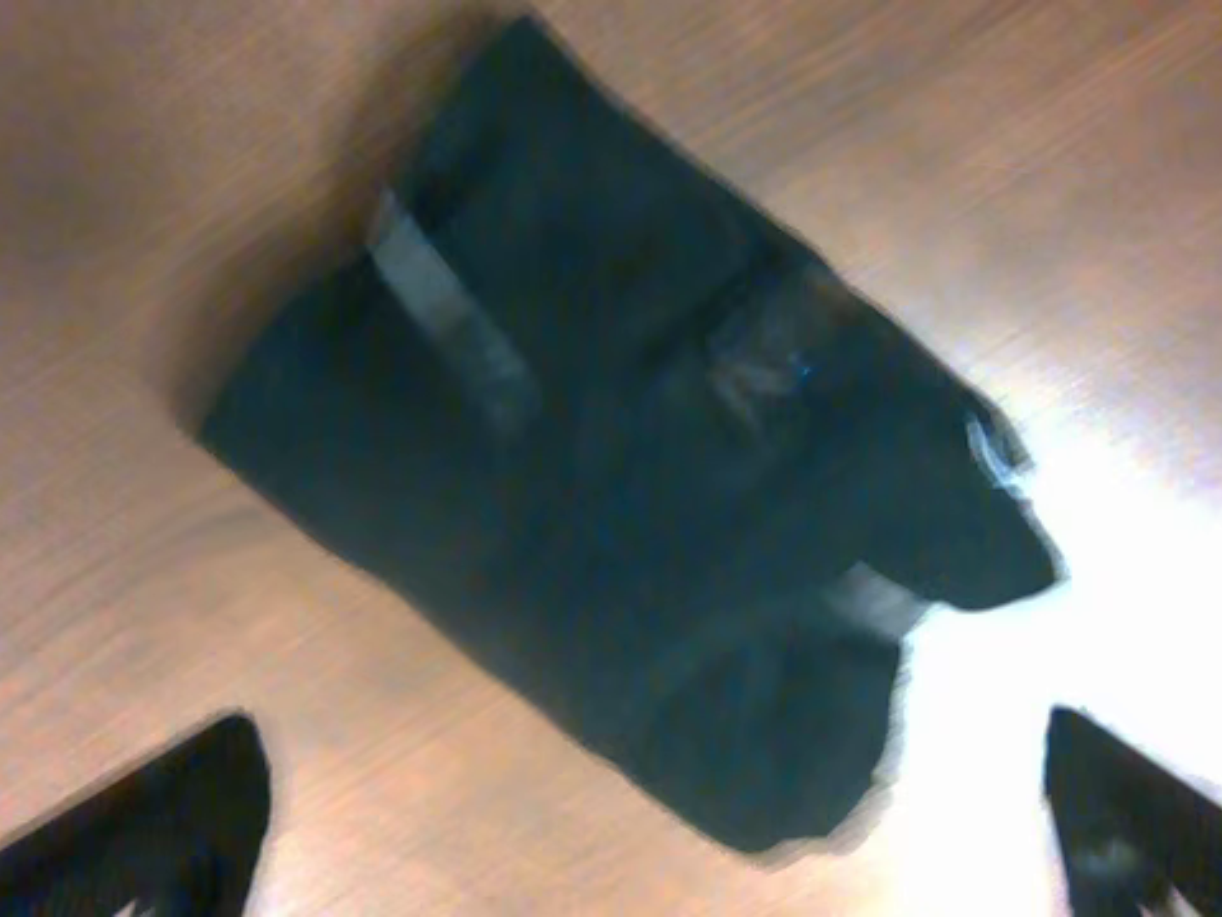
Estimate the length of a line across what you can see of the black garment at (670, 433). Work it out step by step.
Actual span ~ 14.4 cm
Opposite edges: (482, 662), (815, 257)
Span in pixels = sqrt((815 - 482)**2 + (662 - 257)**2) = 524 px
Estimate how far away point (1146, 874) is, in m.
0.074
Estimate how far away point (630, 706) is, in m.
0.214
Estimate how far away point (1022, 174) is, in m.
0.226
